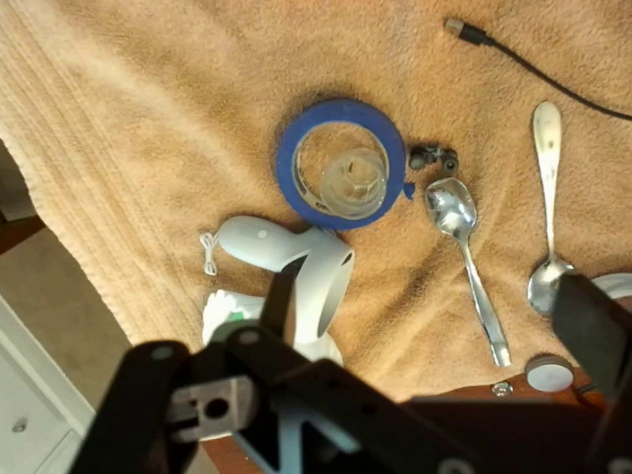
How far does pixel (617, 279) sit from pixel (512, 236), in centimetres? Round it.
approximately 9 cm

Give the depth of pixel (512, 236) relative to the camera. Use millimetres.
approximately 419 mm

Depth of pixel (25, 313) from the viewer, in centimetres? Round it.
approximately 168 cm

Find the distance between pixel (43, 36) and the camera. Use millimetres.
approximately 421 mm

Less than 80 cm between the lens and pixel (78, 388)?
nope

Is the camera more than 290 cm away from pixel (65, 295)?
nope

